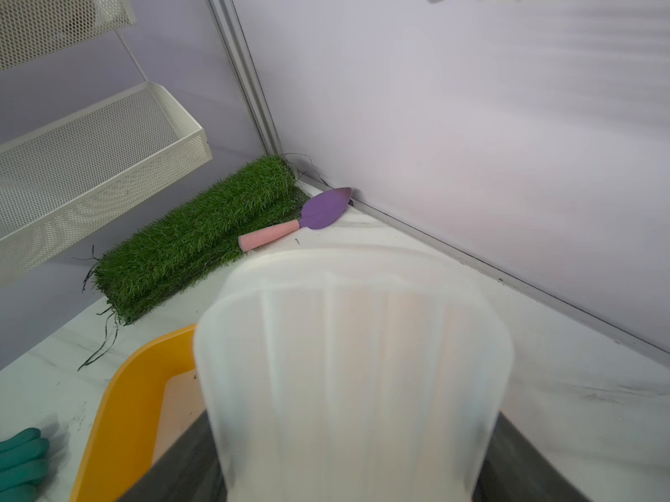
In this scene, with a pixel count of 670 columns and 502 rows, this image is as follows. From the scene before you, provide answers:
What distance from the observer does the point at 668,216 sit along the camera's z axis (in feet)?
0.753

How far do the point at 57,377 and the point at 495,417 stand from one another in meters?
0.562

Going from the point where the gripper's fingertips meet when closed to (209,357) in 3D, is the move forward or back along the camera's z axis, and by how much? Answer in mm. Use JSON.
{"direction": "back", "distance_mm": 20}

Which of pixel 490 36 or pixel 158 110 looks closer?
pixel 490 36

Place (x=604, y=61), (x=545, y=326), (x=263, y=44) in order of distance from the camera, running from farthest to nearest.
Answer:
(x=263, y=44), (x=545, y=326), (x=604, y=61)

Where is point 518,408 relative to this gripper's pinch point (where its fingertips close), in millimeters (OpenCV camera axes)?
(178, 97, 180)

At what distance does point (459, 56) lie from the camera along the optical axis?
0.903 ft

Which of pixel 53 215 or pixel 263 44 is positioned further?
pixel 263 44

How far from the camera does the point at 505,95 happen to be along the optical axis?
0.266 meters

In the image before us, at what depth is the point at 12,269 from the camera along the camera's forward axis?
0.336m

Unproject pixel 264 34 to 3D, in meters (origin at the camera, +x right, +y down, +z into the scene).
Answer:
(-0.118, -0.341, 0.472)

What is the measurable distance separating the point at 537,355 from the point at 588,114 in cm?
22.6

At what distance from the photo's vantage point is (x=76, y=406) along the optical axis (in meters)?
0.376

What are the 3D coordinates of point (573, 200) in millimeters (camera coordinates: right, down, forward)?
(242, -48, 275)

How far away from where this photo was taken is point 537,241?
329 millimetres

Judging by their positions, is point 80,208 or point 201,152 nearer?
point 80,208

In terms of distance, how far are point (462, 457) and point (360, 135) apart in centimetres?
43.2

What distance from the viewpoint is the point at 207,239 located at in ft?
1.519

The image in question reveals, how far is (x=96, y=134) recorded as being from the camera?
420 millimetres

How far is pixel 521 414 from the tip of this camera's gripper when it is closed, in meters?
0.271

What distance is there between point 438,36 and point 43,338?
68.9 cm

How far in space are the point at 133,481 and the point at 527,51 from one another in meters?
0.502

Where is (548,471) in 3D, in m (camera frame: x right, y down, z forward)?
(0.047, 0.045, 0.061)

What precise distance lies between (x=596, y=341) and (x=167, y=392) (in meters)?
0.482

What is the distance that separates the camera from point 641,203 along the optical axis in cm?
23.7

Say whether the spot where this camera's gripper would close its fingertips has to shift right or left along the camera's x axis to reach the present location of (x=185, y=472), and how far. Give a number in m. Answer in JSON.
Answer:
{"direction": "left", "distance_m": 0.038}

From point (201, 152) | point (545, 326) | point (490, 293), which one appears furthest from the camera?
point (201, 152)
